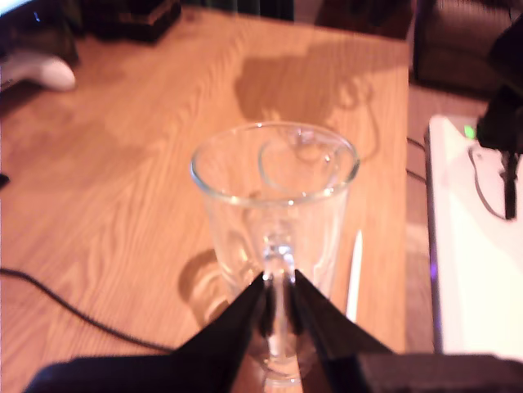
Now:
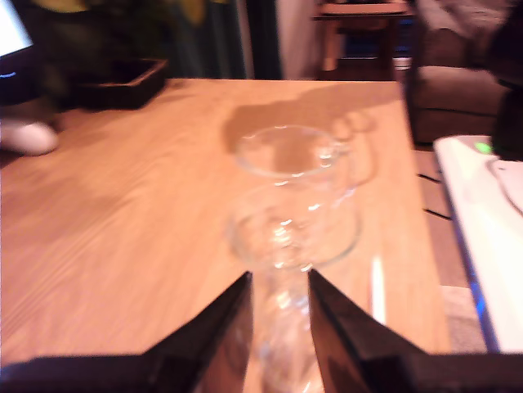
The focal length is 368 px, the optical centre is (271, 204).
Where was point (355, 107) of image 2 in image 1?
[362, 70]
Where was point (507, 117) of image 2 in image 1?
[494, 111]
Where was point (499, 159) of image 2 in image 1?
[480, 145]
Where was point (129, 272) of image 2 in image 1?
[158, 222]
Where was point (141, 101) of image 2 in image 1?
[155, 36]
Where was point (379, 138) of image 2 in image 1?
[380, 110]
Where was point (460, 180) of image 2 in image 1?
[442, 163]
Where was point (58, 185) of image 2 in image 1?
[85, 128]
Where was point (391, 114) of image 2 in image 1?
[395, 82]
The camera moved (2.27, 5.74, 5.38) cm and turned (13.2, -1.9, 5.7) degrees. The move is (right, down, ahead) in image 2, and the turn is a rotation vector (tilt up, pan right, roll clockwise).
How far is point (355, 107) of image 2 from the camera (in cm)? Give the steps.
Same point in image 1: (362, 70)
Lens distortion: small
Corrected for the turn = (362, 70) rotated by (-13.2, 1.9, -5.7) degrees = (360, 151)
Shift in y = 151 - 107 = 44 px
Pixels from centre = 151 - 204 = -53 px
Depth = (focal length * move down - pixels from centre * move ahead) / shift = (368 * 5.74 - (-53) * 5.38) / 44 = (2112.32 - (-285.14)) / 44 = 2397.46 / 44 = 54.5 cm
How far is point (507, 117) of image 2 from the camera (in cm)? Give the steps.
Same point in image 1: (494, 111)
Lens distortion: small
Corrected for the turn = (494, 111) rotated by (-13.2, 1.9, -5.7) degrees = (496, 175)
Shift in y = 175 - 117 = 58 px
Pixels from centre = 175 - 204 = -29 px
Depth = (focal length * move down - pixels from centre * move ahead) / shift = (368 * 5.74 - (-29) * 5.38) / 58 = (2112.32 - (-156.02)) / 58 = 2268.34 / 58 = 39.1 cm
